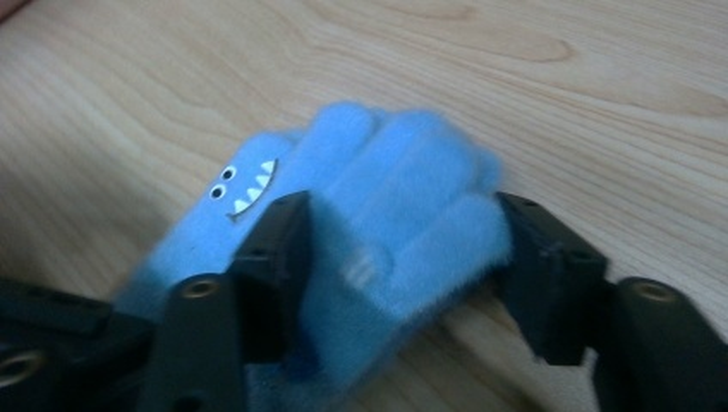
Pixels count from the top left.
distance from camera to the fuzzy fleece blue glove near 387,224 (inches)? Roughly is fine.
~3 in
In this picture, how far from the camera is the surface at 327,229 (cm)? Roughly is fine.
~9 cm
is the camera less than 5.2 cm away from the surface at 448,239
No
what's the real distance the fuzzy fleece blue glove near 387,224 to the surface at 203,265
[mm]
~47 mm
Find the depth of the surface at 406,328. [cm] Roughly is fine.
~8 cm
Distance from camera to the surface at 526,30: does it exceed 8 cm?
Yes
